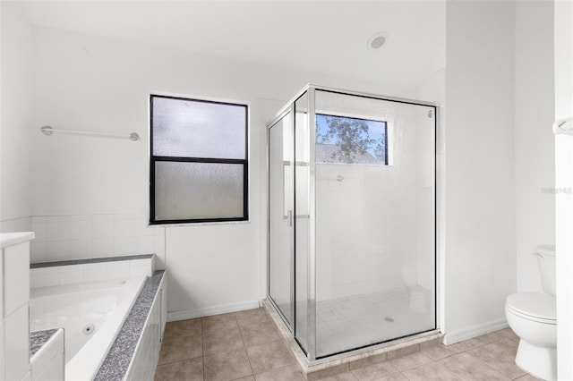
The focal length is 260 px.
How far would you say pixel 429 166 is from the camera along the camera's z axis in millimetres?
1995

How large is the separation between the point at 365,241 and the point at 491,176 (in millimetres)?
1177

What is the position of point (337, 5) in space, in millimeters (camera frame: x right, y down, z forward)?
(415, -1490, 2059)

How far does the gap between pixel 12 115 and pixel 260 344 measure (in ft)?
7.67

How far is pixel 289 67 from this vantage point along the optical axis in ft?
8.22

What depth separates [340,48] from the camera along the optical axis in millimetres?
2396

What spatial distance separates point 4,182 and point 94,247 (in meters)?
0.70

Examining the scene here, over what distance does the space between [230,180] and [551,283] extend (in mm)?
2609

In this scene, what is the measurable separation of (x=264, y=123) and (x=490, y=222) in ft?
6.99

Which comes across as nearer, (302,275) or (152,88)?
(302,275)

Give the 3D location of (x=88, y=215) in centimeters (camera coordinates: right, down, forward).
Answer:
(-156, 20, 202)

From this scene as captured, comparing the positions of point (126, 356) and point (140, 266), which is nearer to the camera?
point (126, 356)

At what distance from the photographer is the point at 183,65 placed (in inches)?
88.4

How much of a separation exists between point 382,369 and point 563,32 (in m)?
2.07

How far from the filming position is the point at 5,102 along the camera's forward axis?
5.46 feet

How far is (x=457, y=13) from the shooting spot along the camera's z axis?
1942mm

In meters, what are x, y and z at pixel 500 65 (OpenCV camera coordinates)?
(1.81, -1.05, 2.15)

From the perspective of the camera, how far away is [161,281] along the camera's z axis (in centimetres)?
195

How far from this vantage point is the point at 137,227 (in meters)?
2.13

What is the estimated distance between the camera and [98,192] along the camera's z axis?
6.70ft

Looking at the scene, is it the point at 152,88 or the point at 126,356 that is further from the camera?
the point at 152,88
